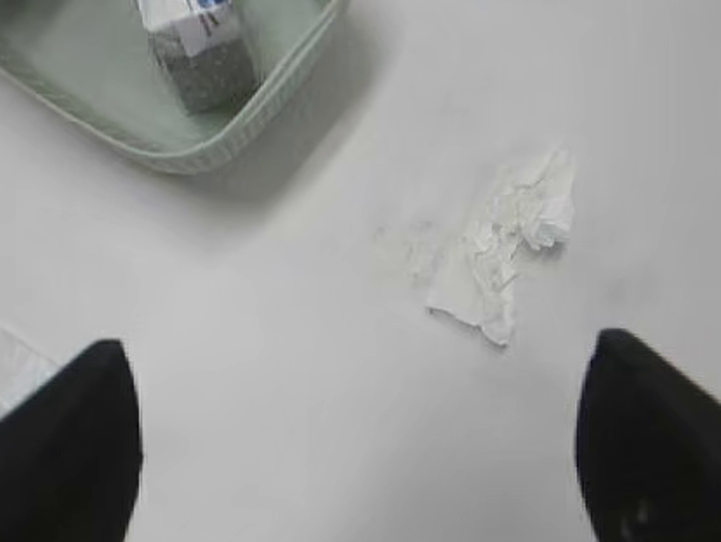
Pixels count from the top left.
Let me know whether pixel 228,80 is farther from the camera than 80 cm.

no

